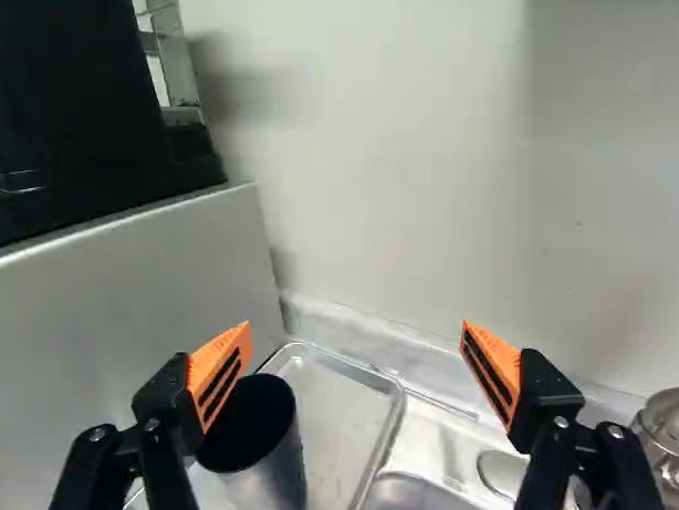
Could you work out the distance between point (543, 174) and point (76, 206)? Use mm. Digits only.
=> 436
Not the pixel distance, the real one: how far is point (296, 257) from point (363, 415)? Use mm. Digits only.
=> 282
Give me the range from the camera to point (363, 415). Use mm. Digits only.
=> 388
Which one is closer up, point (633, 273) or point (296, 257)?
=> point (633, 273)
